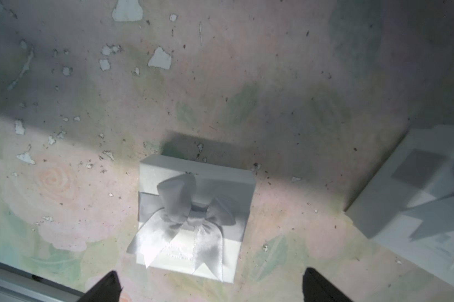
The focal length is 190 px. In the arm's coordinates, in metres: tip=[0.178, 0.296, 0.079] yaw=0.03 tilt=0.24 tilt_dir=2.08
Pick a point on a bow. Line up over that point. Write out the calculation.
Bow: at (207, 218)
Where the gripper would land: (212, 244)
Gap right in the image ≈ -0.003 m
Gap up in the image ≈ 0.017 m
Image right, in the arm's axes = (cos(yaw), sin(yaw)) = (cos(0.03), sin(0.03)) = (1.000, 0.030)
Image up, in the arm's axes = (-sin(yaw), cos(yaw)) = (-0.030, 1.000)
Move = gap right · image right + gap up · image up = -0.003 · (1.000, 0.030) + 0.017 · (-0.030, 1.000) = (-0.004, 0.017) m
New position = tip + move = (0.178, 0.296) + (-0.004, 0.017) = (0.174, 0.313) m
Distance to move = √((-0.004)² + 0.017²) = 0.017 m
Already lined up (within 0.02 m)? 0.017 < 0.02, so yes
